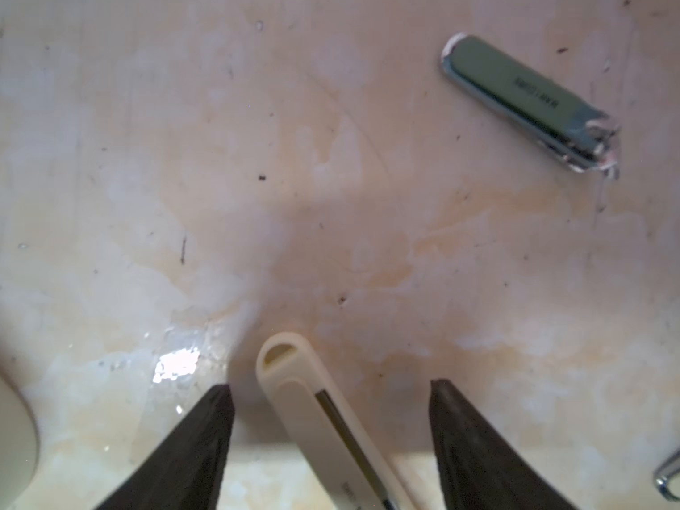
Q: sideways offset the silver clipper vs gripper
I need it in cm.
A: right 5.6
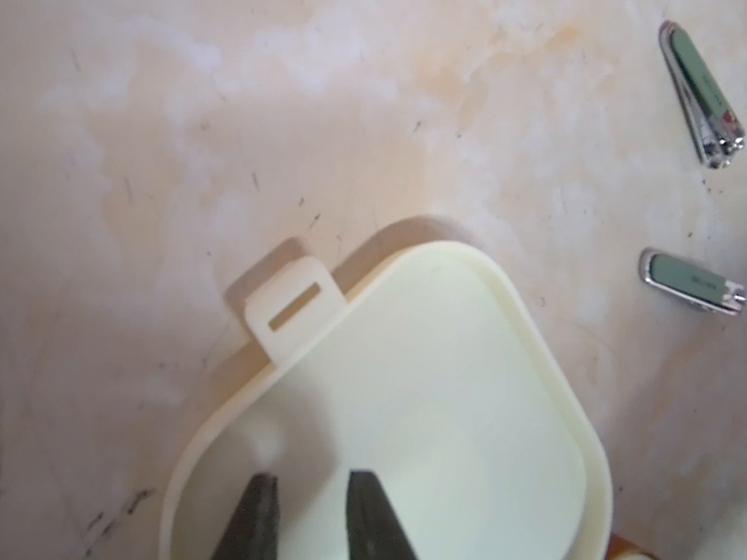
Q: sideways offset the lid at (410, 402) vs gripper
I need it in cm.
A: right 2.6
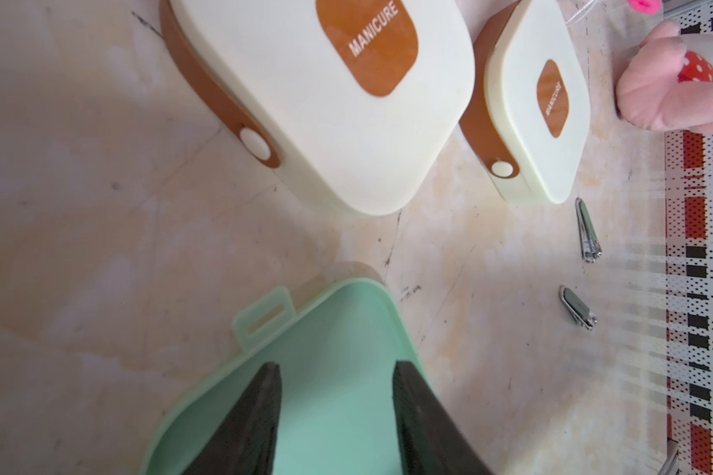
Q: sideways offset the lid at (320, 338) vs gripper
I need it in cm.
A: left 0.6
